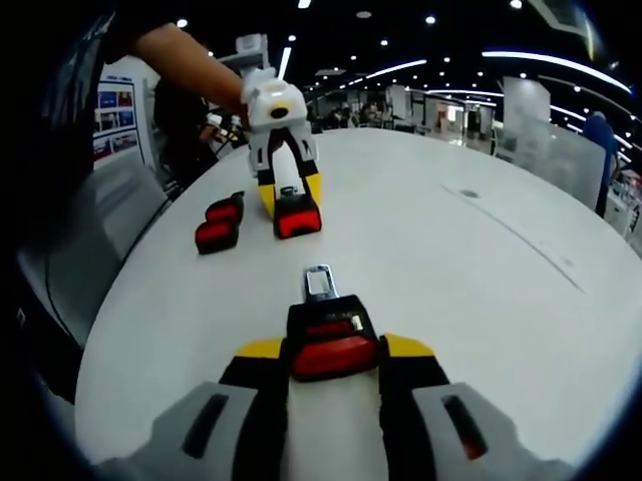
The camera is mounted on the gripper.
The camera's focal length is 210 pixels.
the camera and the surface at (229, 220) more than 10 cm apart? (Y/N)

Y.

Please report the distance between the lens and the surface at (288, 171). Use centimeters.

Looks like 48.4 cm.

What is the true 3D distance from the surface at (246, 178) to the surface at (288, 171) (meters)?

About 0.108 m apart.

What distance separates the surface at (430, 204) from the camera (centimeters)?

The depth is 27.8 cm.

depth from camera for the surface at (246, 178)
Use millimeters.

Approximately 480 mm.

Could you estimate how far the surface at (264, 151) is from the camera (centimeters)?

Estimated at 25.2 cm.

